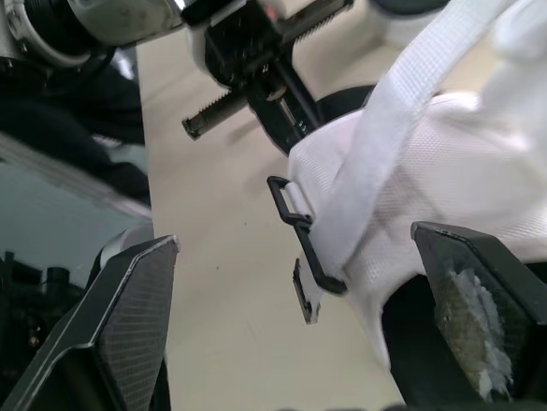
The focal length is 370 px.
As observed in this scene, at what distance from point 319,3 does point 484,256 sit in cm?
17.3

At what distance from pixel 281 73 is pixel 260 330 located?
0.465 ft

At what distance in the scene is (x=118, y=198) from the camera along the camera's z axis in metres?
1.015

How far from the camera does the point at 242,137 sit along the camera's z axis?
0.268 m

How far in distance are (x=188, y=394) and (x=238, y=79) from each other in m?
0.176

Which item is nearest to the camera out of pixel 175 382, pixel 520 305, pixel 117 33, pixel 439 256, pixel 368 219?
pixel 520 305

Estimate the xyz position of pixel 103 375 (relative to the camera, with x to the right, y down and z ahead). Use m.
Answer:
(-0.029, 0.029, 0.060)

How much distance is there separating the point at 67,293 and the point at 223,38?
1.662ft

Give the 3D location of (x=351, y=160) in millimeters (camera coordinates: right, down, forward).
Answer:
(26, -15, 123)

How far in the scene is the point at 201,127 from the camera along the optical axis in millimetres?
232

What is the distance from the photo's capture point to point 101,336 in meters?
0.060

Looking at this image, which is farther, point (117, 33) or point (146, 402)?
point (117, 33)

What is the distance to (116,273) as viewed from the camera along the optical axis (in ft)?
0.238

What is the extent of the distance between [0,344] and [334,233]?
27.3 centimetres

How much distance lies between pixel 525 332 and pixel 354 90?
0.185 m

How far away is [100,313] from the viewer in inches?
2.48

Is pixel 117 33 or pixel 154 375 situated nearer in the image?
pixel 154 375

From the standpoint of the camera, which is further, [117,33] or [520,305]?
[117,33]

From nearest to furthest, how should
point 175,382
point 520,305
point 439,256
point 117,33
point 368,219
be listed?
point 520,305 → point 439,256 → point 368,219 → point 175,382 → point 117,33

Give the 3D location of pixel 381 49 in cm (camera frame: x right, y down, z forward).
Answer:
(7.4, -10.7, 25.0)

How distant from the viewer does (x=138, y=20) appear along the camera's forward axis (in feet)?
0.834

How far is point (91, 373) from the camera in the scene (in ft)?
0.195

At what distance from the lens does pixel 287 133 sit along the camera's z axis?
20.4 cm
